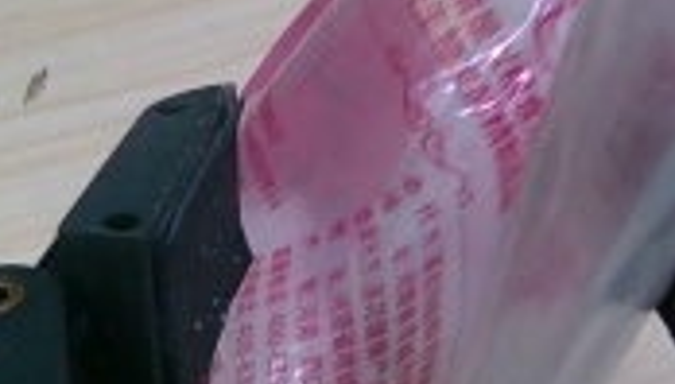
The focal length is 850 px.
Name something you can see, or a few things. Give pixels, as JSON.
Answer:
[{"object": "bag", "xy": [533, 133]}]

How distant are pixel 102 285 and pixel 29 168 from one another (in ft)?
0.60

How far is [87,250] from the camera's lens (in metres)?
0.08

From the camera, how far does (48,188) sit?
0.793 feet

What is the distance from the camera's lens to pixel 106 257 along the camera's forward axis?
7.7 cm

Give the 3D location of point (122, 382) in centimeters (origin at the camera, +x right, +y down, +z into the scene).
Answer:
(-2.0, 1.8, 8.1)

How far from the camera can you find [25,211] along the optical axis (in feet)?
0.78

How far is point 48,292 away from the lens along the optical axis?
0.07m

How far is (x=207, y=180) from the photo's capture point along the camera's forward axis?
0.299 feet

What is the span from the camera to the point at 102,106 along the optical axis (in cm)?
26.1

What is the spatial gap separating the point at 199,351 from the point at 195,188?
0.02 meters

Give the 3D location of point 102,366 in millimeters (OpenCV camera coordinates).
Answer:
(-22, 16, 81)

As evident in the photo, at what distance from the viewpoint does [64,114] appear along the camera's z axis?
0.26m
